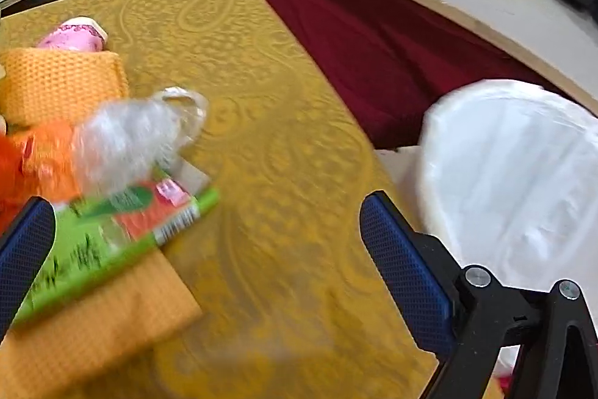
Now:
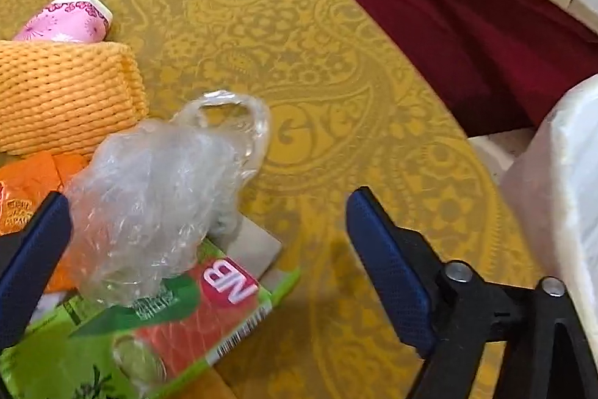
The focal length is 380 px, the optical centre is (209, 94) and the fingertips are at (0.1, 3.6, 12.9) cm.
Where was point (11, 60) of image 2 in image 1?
[39, 61]
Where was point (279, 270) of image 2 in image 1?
[207, 193]
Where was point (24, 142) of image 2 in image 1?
[44, 117]
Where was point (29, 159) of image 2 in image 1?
[50, 124]
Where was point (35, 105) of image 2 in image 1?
[55, 91]
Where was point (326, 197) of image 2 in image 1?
[242, 155]
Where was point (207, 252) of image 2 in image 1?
[159, 175]
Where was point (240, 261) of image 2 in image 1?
[181, 183]
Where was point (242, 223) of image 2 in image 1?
[184, 164]
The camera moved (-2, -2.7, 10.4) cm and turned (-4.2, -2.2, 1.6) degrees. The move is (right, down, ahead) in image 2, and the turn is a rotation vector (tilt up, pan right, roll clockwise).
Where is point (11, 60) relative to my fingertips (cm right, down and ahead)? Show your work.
Match in image 1: (39, 61)
Lens distortion: significant, but it mostly cancels in the depth
With the camera's turn undone = (39, 61) rotated by (4.2, 2.2, -1.6) degrees = (54, 38)
Disparity in x = 54 - 11 = 43 px
Pixels from centre = 54 - 209 = -155 px
Depth = (focal length × move right - pixels from centre × move ahead) / disparity = (380 × (-2) - (-155) × 10.4) / 43 = (-760 - (-1612)) / 43 = 852 / 43 = 19.8 cm
Right of the camera ≈ -11.5 cm
Down from the camera ≈ -1.9 cm
Offset = (right, down, depth) - fingertips = (-11.5, -1.9, 19.8) - (0.1, 3.6, 12.9) = (-11.6, -5.5, 6.9) cm
Between the fingers? no
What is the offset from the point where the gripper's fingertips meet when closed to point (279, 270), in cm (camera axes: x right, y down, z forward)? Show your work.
Match in image 1: (207, 193)
Lens distortion: too large to triangulate
Depth ≈ 14.3 cm
Right of the camera ≈ 2.9 cm
Down from the camera ≈ 7.3 cm
Offset = (right, down, depth) - fingertips = (2.9, 7.3, 14.3) - (0.1, 3.6, 12.9) = (2.8, 3.7, 1.4) cm
Between the fingers? no
